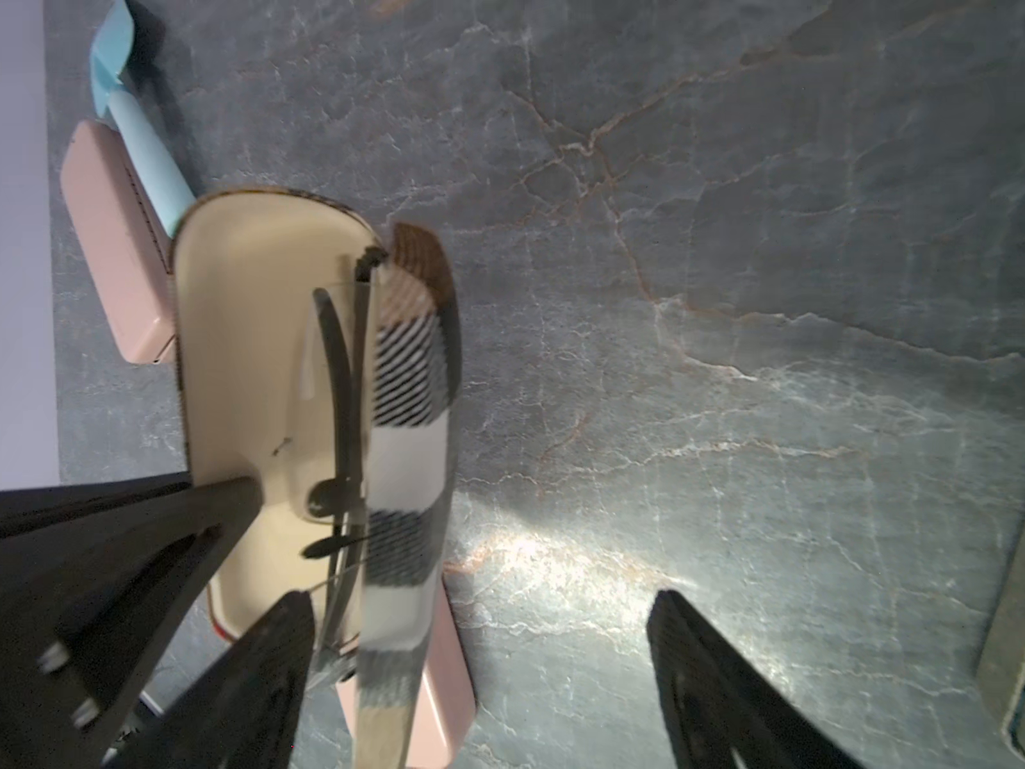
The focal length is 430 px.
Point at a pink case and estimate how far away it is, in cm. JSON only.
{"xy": [125, 244], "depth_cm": 28.7}
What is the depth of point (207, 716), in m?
0.07
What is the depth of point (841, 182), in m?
0.14
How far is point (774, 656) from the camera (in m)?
0.16
